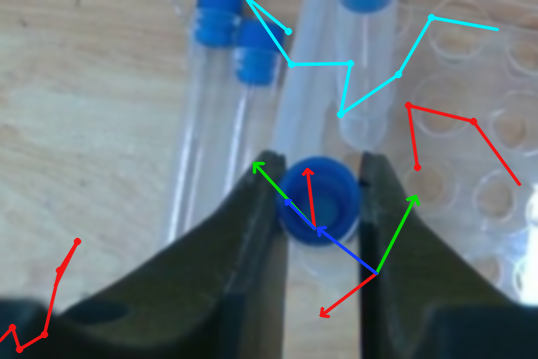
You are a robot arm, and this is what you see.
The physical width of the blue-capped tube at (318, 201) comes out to 0.013 meters.
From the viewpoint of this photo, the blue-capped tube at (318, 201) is 0.122 meters away.
